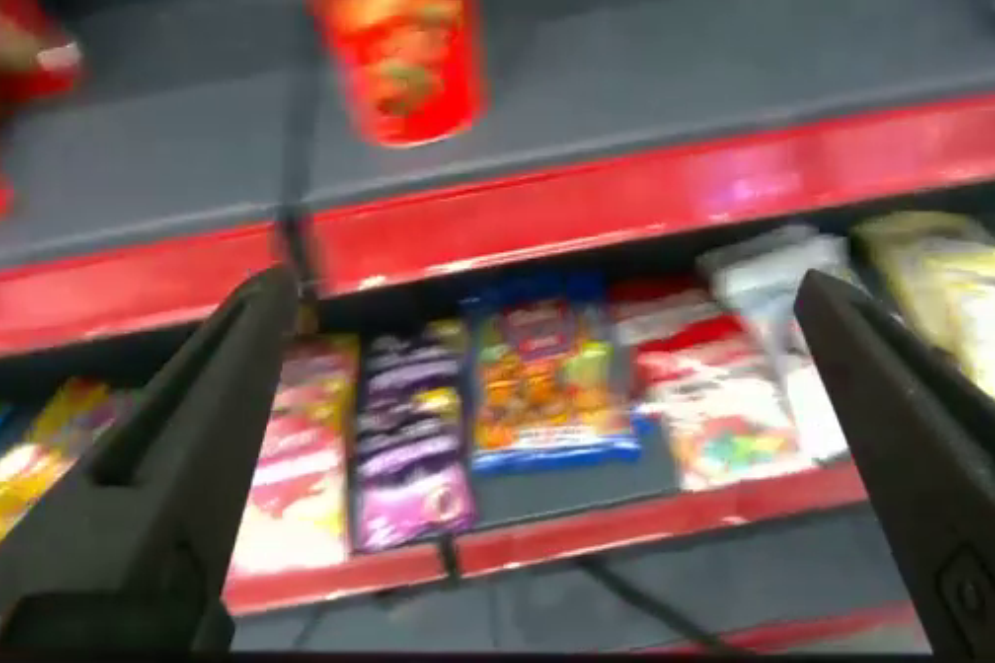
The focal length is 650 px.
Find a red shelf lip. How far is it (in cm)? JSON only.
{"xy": [855, 158], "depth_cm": 34.6}
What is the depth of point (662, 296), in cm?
72.5
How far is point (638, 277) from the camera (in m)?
0.75
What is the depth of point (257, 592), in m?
0.60
